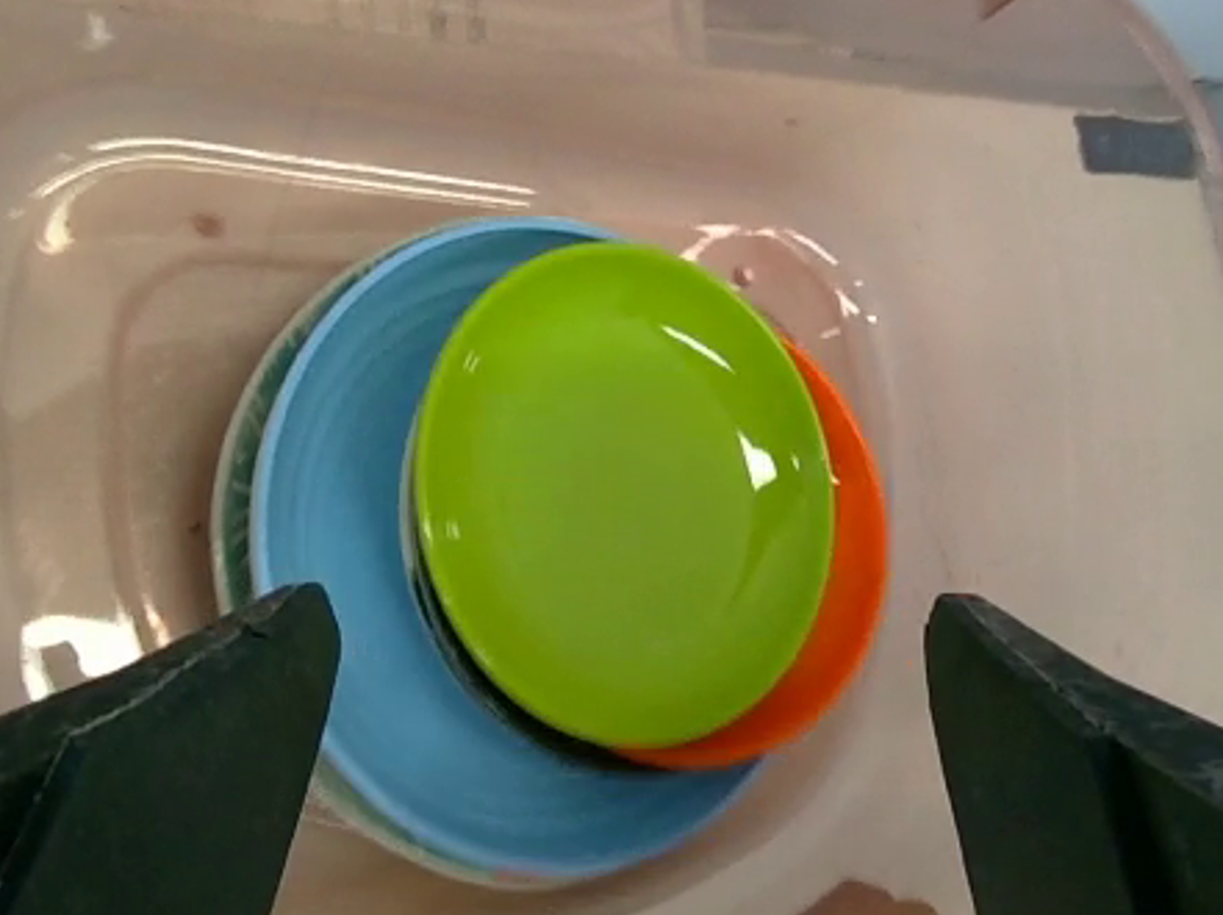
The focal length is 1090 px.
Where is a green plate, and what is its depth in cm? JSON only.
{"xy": [619, 453], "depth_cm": 33.5}
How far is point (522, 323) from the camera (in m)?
0.322
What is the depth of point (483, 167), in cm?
39.8
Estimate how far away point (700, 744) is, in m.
0.333
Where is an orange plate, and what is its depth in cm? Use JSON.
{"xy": [825, 669], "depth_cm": 36.1}
